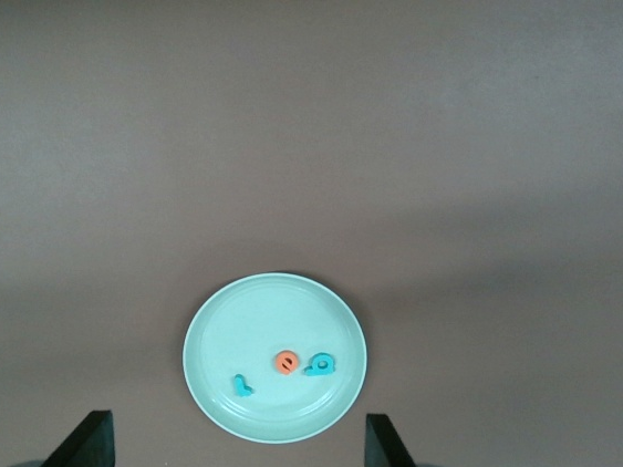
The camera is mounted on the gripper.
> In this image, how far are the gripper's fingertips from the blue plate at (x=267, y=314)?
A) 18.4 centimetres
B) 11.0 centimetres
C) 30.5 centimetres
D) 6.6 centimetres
C) 30.5 centimetres
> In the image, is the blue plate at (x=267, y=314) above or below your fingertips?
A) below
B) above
B) above
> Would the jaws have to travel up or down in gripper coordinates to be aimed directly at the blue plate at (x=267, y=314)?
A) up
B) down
B) down
